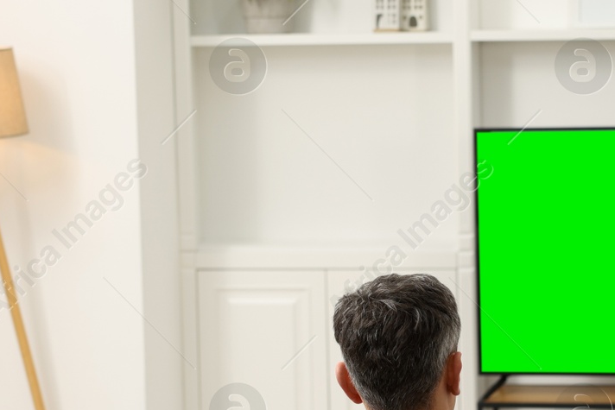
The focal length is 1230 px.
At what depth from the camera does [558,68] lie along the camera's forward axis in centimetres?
387

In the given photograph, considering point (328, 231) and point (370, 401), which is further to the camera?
point (328, 231)

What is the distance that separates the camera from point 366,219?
4.08m

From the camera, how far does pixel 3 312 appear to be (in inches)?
150

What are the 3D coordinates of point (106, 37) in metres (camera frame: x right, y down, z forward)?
(-0.58, -0.49, 3.66)

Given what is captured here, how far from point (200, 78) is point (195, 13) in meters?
0.22

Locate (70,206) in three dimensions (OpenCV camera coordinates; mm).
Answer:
(-704, 6, 3732)

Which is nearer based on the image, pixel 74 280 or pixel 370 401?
pixel 370 401

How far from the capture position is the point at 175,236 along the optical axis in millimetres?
4000

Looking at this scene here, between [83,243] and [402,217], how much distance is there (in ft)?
3.38

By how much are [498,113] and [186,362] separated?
4.23 feet

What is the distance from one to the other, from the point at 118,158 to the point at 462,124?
1040 mm

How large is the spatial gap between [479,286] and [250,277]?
2.49ft

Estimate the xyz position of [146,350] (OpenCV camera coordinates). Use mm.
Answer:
(-481, 436, 3719)

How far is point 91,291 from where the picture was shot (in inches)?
147

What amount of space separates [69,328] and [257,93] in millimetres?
989

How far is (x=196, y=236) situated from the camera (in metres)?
4.02

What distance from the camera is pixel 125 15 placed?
3.64 meters

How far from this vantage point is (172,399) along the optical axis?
12.9ft

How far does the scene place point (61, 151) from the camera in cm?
372

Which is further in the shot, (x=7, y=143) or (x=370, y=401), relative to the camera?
(x=7, y=143)
